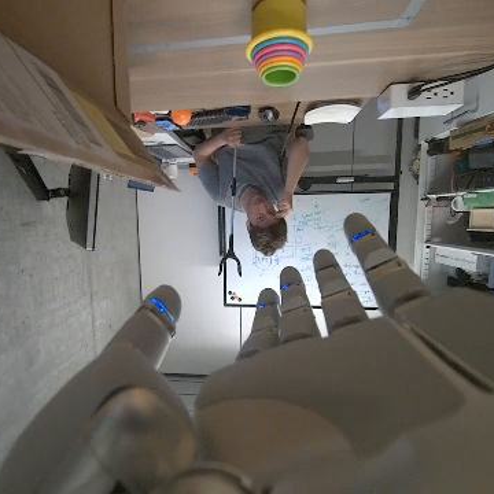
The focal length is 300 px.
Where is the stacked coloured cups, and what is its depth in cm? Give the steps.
Pixel: (279, 50)
Endpoints: (247, 43), (312, 43)
Size in pixels = 312 - 247 = 65 px
Physical size ≈ 8.0 cm
Distance from the camera = focal length × physical size / size in pixels = 300 × 8.0 / 65 = 36.9 cm
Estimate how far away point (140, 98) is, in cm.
67.2
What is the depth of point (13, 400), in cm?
130.8
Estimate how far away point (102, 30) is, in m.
0.326
